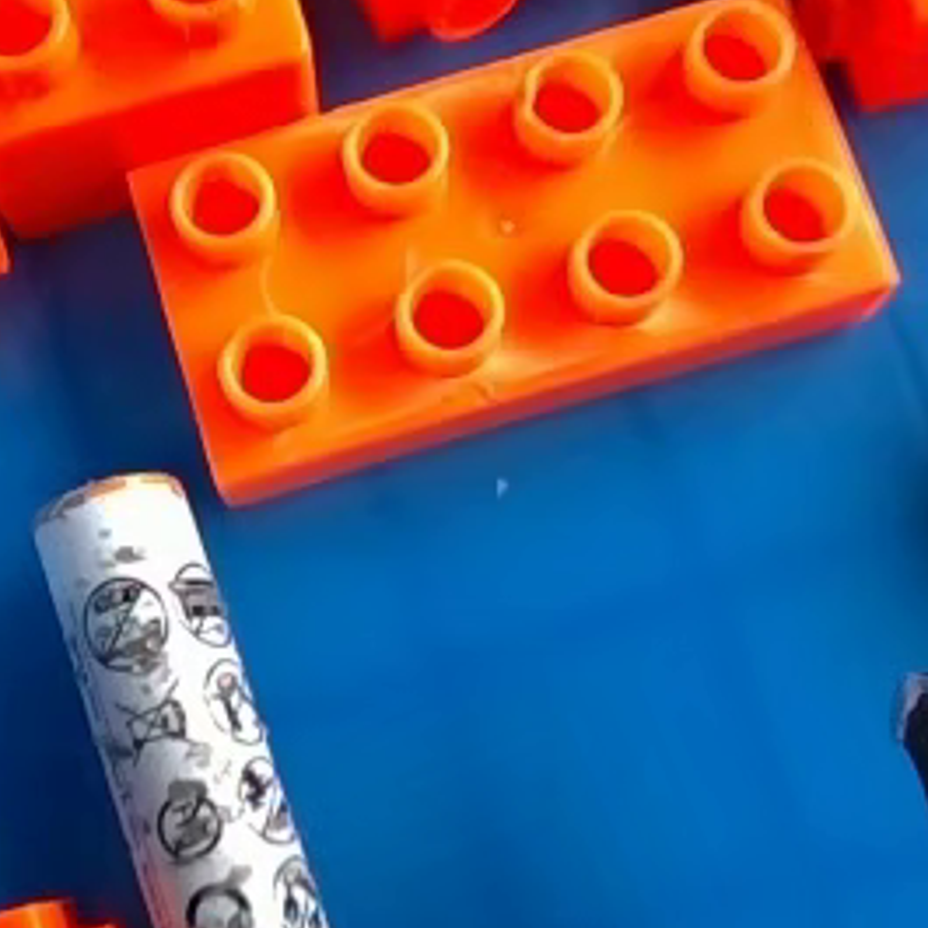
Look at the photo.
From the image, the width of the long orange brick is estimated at 30 millimeters.
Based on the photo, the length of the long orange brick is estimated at 61 millimeters.
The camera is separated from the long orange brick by 119 millimeters.
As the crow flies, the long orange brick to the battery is 53 millimeters.
